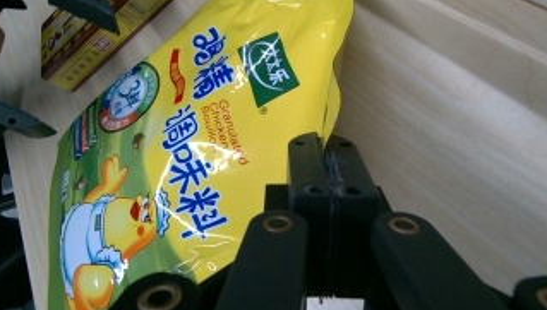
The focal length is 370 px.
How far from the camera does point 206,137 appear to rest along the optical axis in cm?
15.5

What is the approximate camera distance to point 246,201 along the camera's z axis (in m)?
0.14

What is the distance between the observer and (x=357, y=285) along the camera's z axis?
80mm

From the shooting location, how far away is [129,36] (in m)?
0.25

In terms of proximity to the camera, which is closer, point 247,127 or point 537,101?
point 537,101

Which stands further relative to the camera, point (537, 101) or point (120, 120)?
point (120, 120)

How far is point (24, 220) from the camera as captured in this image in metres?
0.26

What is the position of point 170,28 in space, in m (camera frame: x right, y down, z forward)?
(-0.064, -0.080, 0.231)

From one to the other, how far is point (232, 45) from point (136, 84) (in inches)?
2.60

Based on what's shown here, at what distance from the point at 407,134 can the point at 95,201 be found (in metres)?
0.14

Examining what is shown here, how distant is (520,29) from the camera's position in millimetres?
119

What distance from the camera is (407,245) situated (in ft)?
0.21

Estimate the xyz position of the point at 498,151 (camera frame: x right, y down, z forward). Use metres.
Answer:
(0.070, -0.001, 0.114)

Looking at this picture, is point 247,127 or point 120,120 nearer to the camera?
point 247,127

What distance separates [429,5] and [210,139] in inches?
3.99

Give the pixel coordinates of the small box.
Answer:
(110,2)

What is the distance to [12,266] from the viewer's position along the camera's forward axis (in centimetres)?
40.8

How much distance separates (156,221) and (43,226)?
13.5cm
